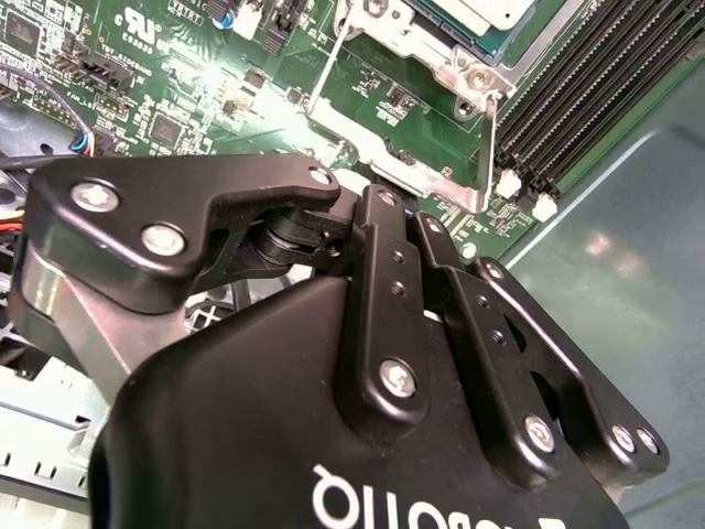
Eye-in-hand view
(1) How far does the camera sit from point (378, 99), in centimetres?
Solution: 17.3
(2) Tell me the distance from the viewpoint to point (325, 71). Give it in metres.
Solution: 0.164
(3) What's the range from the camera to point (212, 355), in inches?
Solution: 2.5
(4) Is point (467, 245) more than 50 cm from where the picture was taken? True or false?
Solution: false
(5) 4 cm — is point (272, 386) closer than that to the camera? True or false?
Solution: false
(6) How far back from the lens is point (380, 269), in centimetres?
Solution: 9.5
